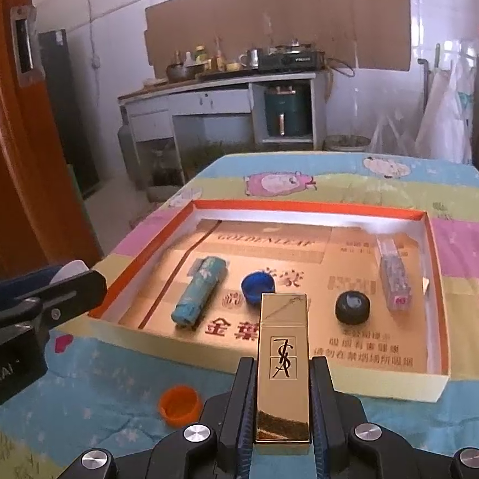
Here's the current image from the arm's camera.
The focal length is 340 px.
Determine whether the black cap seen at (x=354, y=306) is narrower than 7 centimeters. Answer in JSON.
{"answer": true}

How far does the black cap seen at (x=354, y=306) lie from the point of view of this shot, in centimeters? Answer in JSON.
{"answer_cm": 27.7}

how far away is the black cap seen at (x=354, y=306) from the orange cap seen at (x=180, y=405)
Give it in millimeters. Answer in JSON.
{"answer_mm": 158}

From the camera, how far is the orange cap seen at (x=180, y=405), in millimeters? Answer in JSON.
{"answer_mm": 224}

